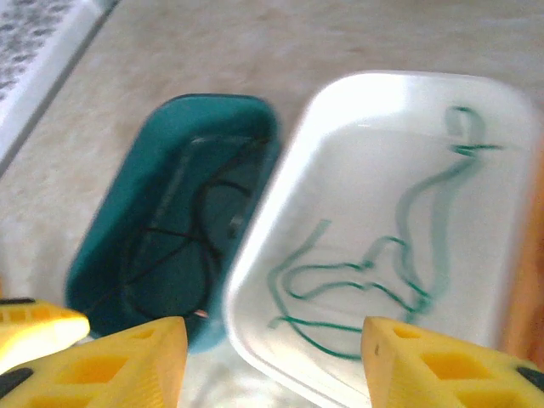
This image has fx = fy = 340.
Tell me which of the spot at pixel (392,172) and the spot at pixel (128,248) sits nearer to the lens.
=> the spot at pixel (392,172)
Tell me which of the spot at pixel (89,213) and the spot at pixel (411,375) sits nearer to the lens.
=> the spot at pixel (411,375)
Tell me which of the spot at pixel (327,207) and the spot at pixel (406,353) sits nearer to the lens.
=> the spot at pixel (406,353)
